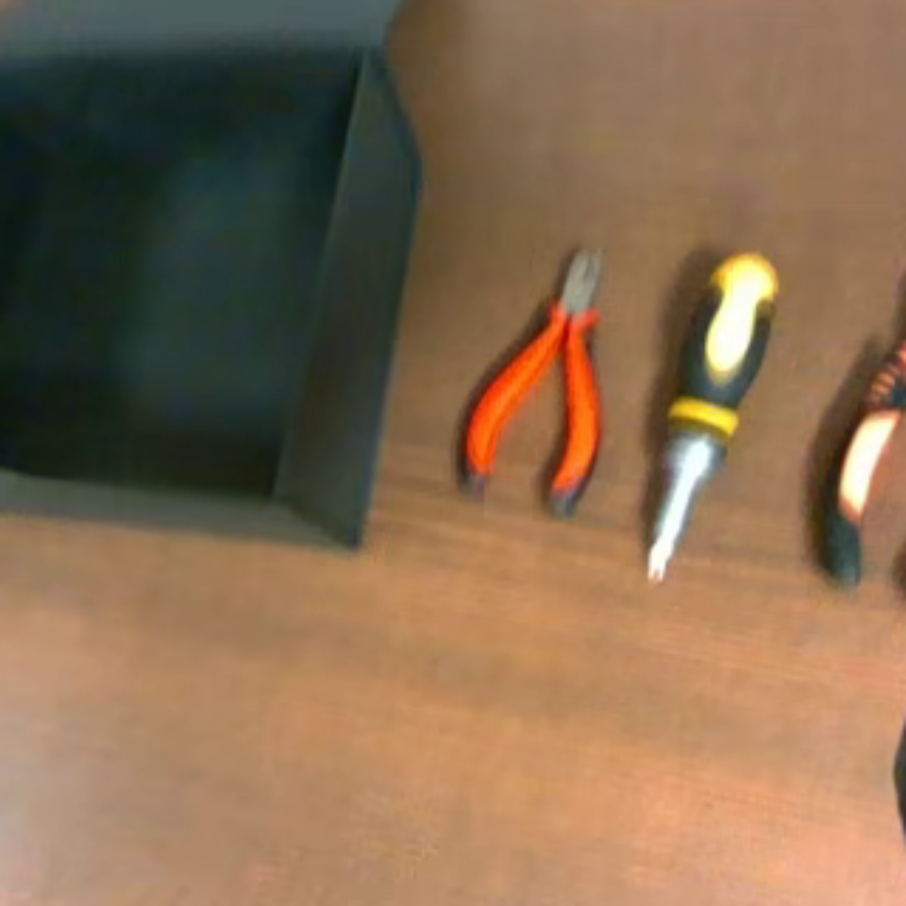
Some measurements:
Q: Before grasping the box at x=114, y=363, should you move the gripper right?
A: no
Q: Before grasping the yellow-and-black handle at x=731, y=324, should you move the gripper right?
A: yes
Q: Before grasping the pliers at x=562, y=341, should you move the gripper right?
A: yes
